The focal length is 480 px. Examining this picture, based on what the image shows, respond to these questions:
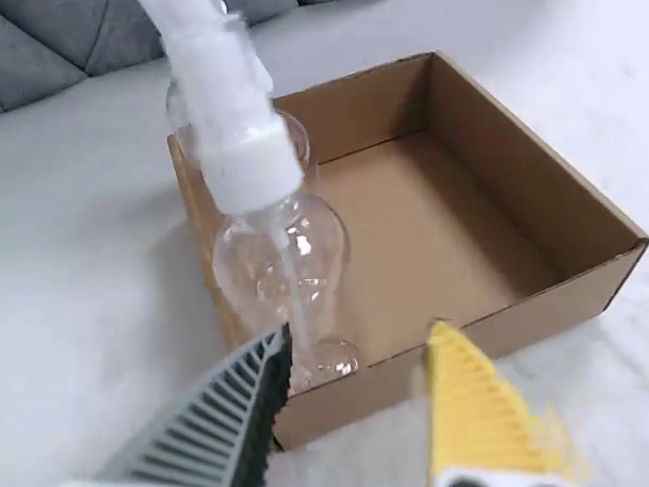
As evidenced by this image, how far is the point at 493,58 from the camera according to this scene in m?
0.363

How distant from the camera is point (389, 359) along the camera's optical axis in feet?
0.591

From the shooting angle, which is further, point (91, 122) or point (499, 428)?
point (91, 122)

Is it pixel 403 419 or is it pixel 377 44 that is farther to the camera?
pixel 377 44

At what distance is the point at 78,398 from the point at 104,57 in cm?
29.6

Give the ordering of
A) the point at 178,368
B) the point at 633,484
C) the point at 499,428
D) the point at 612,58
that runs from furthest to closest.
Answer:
the point at 612,58 > the point at 178,368 > the point at 633,484 > the point at 499,428

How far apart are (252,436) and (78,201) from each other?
0.962 feet

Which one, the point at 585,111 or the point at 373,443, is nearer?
the point at 373,443

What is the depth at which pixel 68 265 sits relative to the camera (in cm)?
29.8

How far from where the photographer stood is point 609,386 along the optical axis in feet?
0.643

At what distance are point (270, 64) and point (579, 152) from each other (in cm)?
24.9

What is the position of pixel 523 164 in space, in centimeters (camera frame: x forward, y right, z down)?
(24.8, 10.2, -4.1)

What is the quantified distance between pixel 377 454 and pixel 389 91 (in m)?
0.213

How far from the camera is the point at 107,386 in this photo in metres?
0.241

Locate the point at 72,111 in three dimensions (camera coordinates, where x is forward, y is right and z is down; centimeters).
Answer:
(40.1, -20.8, -10.9)

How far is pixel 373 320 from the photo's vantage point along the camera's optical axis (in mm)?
244

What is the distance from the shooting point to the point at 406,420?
207 millimetres

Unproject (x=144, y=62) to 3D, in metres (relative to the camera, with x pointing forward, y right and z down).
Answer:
(0.431, -0.160, -0.161)

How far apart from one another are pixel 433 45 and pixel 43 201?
0.316 meters

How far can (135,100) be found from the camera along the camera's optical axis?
397 mm

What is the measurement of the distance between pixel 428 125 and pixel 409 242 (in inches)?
3.99

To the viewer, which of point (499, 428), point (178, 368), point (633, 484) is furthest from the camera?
point (178, 368)

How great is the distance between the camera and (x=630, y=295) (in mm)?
221
